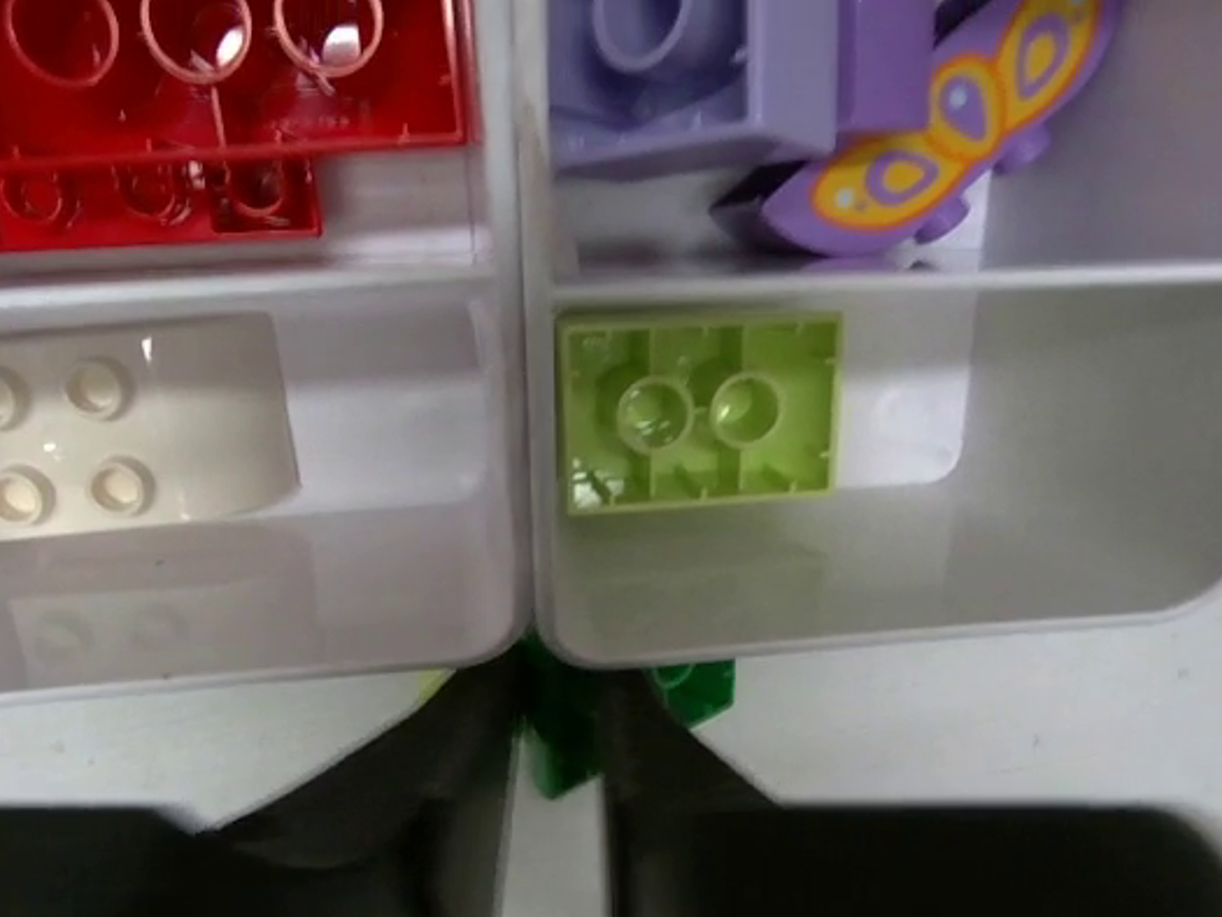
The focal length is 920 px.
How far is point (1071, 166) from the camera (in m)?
0.145
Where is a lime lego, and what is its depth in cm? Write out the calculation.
Position in the image: (701, 410)
Edge pixels: (701, 318), (703, 504)
Size in pixels = √((703 - 701)² + (504 - 318)²) = 186 px
Physical size ≈ 3.1 cm
Depth = focal length × physical size / size in pixels = 920 × 3.1 / 186 = 15.3 cm
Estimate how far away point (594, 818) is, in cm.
20.9
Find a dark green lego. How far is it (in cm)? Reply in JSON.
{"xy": [562, 743], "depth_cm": 14.5}
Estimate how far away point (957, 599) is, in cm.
13.0
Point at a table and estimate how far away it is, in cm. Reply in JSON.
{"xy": [1071, 715], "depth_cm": 21.5}
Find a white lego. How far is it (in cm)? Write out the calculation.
Position in the image: (112, 424)
Edge pixels: (107, 329), (129, 528)
Size in pixels = √((129 - 107)² + (528 - 329)²) = 200 px
Physical size ≈ 3.2 cm
Depth = focal length × physical size / size in pixels = 920 × 3.2 / 200 = 14.7 cm
